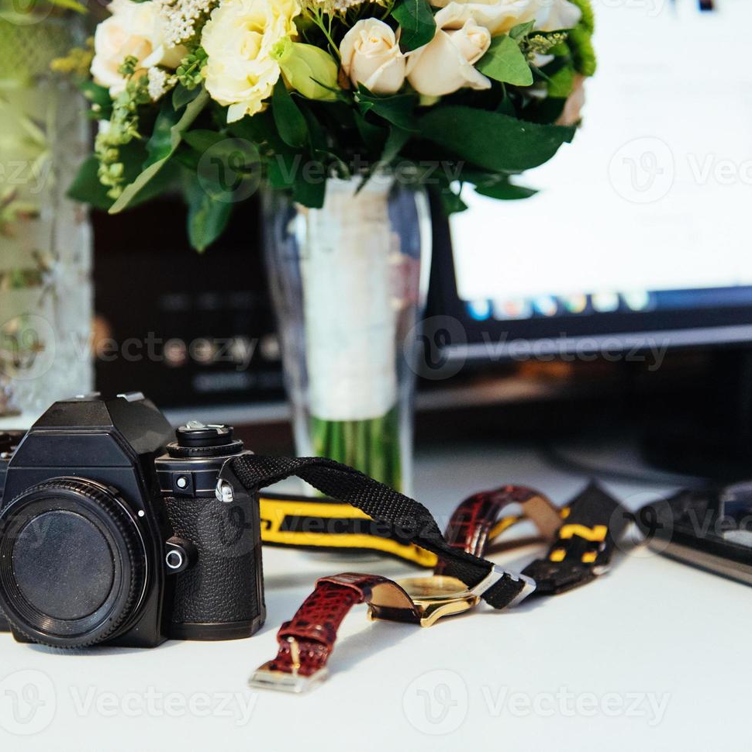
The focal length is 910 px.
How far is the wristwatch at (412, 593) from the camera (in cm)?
44.6
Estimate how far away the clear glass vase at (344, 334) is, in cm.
56.2
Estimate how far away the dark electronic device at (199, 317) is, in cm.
77.6
